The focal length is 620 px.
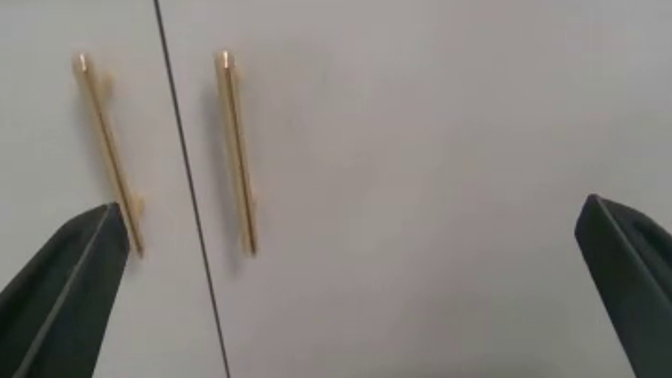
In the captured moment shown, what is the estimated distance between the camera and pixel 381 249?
446 mm

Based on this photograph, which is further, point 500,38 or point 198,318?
point 198,318

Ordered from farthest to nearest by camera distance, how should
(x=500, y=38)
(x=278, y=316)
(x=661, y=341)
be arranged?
(x=278, y=316) → (x=500, y=38) → (x=661, y=341)

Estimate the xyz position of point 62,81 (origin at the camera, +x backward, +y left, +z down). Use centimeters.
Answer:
(-35.1, 15.7, -6.1)

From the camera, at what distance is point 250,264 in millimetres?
449

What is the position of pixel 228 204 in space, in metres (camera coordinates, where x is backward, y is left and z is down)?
(-0.414, 0.074, 0.011)

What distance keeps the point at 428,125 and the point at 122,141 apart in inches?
7.45

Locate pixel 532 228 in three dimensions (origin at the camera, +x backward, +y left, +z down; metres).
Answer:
(-0.442, -0.139, 0.029)

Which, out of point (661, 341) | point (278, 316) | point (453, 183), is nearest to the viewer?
point (661, 341)

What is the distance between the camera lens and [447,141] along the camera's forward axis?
39.2 centimetres

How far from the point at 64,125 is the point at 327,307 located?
236 mm

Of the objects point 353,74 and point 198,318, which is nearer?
point 353,74

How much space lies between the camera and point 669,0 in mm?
342

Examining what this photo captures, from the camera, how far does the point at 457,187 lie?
1.362 feet

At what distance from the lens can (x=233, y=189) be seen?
39.3cm

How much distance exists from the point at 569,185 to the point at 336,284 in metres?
0.18

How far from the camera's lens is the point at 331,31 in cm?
34.0

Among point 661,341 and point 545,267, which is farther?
point 545,267

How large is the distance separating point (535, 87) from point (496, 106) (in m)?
0.02

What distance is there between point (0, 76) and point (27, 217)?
0.356 feet

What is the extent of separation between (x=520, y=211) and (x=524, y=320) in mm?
122

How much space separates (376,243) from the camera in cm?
44.3

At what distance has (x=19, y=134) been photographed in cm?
37.0
